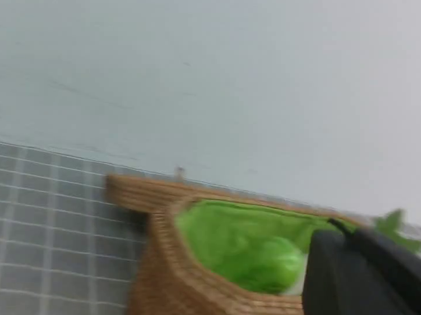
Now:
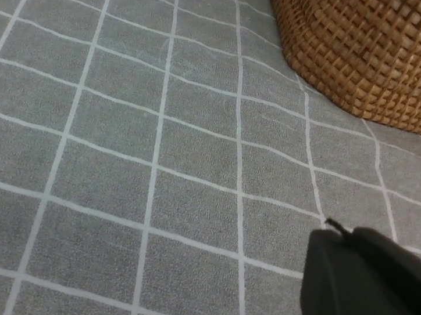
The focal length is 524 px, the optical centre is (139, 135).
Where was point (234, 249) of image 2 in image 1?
out of view
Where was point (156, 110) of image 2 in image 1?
out of view
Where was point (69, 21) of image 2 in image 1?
out of view
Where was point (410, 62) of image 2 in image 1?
out of view
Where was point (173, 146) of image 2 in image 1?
out of view
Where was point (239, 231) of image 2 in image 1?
out of view
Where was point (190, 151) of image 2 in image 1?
out of view
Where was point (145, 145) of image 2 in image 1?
out of view
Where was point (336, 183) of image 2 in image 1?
out of view
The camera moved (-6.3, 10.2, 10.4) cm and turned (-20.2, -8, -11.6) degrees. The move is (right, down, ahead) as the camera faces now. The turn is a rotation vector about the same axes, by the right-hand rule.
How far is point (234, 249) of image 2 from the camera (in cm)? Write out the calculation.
Same point in image 1: out of view, so can't triangulate
Estimated depth ≈ 24.1 cm
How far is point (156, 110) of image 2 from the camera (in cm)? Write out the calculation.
Same point in image 1: out of view, so can't triangulate
Estimated depth ≈ 28.9 cm
